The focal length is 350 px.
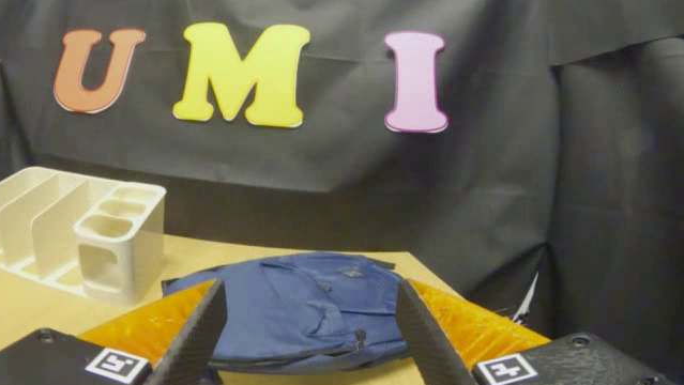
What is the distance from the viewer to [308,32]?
795 mm

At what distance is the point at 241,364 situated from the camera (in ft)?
0.94

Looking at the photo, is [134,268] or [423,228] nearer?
[134,268]

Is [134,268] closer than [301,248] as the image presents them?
Yes

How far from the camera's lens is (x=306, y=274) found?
50.1 cm

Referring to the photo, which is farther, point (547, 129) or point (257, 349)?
point (547, 129)

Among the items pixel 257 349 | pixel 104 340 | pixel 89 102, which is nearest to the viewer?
pixel 104 340

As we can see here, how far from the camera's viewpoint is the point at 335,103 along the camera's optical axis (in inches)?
32.53

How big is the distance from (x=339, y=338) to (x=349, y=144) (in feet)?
1.95

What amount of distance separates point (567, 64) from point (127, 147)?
1240 millimetres

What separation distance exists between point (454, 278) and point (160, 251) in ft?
2.56

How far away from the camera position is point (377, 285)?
499 mm

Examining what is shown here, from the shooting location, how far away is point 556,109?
78.6 centimetres

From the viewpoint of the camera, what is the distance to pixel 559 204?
81.3cm

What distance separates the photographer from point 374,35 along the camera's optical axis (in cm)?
80.0

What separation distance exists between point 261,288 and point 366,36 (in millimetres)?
729

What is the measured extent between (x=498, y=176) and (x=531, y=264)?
0.34 m

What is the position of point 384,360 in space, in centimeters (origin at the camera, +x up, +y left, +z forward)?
(-22.4, -5.1, 34.7)

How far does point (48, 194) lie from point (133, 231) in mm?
306

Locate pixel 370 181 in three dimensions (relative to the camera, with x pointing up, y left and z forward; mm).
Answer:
(31, -74, 869)

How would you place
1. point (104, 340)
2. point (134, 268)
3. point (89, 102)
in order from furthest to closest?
point (89, 102)
point (134, 268)
point (104, 340)

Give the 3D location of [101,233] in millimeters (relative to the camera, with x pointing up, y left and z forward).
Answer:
(-93, 376, 441)

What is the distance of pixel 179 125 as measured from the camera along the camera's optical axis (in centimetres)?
80.7
